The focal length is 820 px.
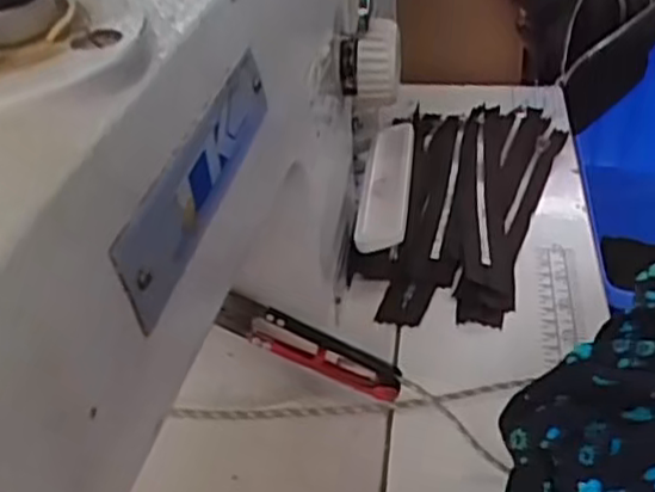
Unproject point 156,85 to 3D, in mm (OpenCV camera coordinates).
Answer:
(-41, -38, 199)

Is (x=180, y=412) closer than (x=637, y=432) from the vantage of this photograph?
No

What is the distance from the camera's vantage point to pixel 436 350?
0.41m

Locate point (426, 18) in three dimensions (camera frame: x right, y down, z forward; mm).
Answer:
(74, -170, 614)

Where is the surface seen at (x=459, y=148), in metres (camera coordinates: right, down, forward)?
(0.088, -0.064, 0.541)

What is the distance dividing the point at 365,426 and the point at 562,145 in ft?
0.89

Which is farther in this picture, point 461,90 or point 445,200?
point 461,90

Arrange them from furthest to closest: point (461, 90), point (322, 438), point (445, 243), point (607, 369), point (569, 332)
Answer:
point (461, 90)
point (445, 243)
point (569, 332)
point (322, 438)
point (607, 369)

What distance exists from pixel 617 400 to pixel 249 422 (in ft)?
0.58

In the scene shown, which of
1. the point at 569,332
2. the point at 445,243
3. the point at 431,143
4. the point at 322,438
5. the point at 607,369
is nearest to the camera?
the point at 607,369

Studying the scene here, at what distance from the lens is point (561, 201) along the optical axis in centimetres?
50.4

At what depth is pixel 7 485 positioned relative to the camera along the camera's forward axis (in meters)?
0.13

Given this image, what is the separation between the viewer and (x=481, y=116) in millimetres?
568

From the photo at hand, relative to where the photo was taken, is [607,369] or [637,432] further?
[607,369]

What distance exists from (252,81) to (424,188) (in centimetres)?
28.6

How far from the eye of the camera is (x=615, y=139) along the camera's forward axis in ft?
2.70

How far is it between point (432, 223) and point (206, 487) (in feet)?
0.69

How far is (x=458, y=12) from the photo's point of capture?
580 mm

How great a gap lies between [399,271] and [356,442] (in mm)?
115

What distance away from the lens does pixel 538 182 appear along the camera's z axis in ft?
1.71

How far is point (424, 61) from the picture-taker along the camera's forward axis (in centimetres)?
68.6

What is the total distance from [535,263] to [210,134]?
0.968ft

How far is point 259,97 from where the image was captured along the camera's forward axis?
0.25 meters
